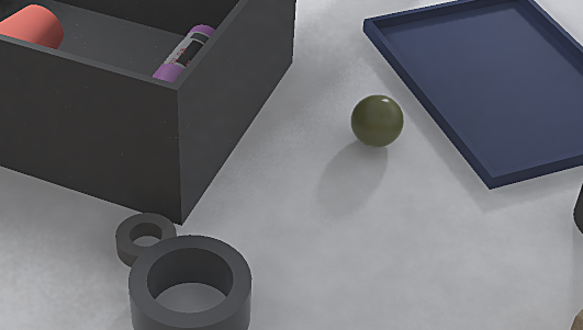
Please tell me the depth of pixel (321, 247) as seen from the camera.
Approximately 0.976 m
0.8 m: is the tray at (500, 82) farther than that from the camera? (yes/no)
Yes
Between pixel (478, 57) and the ball at (377, 121), which is nearer the lens?
The ball at (377, 121)
